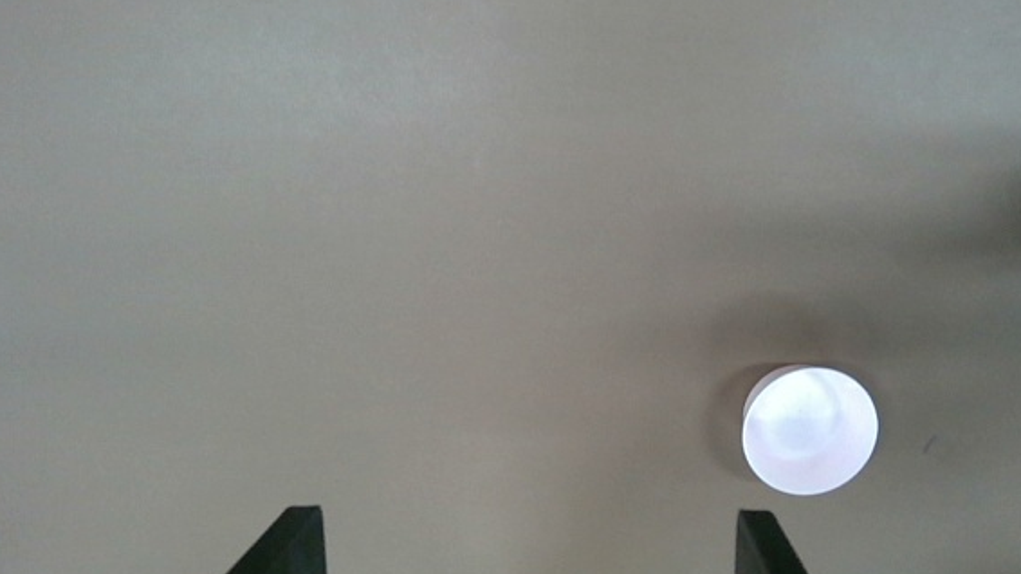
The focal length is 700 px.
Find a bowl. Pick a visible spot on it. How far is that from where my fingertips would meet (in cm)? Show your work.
Where the fingertips would meet: pixel (529, 552), depth ≈ 16.4 cm
Bowl: pixel (810, 430), depth ≈ 64.8 cm
Ahead = object depth - fingertip depth = 64.8 - 16.4 = 48.4 cm
Right of the fingertips ≈ 23.0 cm
Down from the fingertips ≈ 7.0 cm
Straight-line distance = √(ahead² + right² + down²) = √(48.4² + 23.0² + 7.0²) = 54.0 cm
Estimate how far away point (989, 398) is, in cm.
64.9
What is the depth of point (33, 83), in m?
0.58
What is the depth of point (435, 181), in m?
0.60
